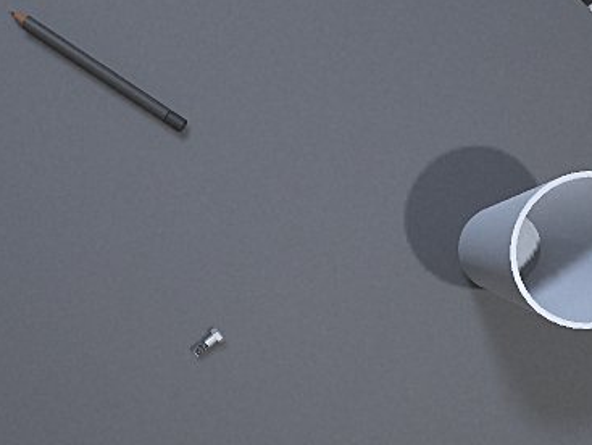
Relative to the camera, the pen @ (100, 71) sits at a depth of 393 millimeters.
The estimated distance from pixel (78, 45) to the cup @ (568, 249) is 346 millimeters.
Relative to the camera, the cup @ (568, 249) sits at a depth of 412 millimeters.
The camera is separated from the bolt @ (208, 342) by 399 millimeters.
